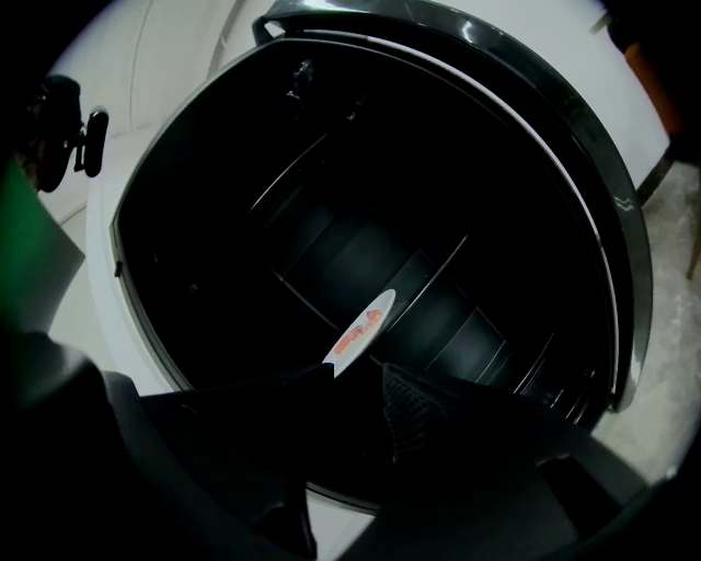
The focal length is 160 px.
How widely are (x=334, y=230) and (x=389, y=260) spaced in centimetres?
15.9

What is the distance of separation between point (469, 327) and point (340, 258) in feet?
1.35

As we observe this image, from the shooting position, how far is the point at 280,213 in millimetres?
416

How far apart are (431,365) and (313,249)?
1.484 ft

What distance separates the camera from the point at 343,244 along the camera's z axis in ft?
1.35

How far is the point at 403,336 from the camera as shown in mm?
413

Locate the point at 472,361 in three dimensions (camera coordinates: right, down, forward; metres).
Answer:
(0.364, 0.241, 0.407)

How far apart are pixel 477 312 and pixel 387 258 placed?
0.31 meters

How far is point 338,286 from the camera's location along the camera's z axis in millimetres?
414

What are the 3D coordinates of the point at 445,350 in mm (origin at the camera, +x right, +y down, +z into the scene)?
(260, 193, 409)

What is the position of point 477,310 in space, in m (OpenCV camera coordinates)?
(0.357, 0.084, 0.404)

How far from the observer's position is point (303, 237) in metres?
0.41

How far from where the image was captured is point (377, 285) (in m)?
0.41

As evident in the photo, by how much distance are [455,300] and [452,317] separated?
0.150 ft

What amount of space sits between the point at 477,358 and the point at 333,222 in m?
0.58

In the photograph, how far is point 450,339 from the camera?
1.338ft

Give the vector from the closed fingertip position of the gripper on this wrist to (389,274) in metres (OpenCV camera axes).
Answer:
(0.100, -0.071, 0.303)

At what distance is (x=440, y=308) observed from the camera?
1.339 ft

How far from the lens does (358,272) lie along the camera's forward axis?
412mm
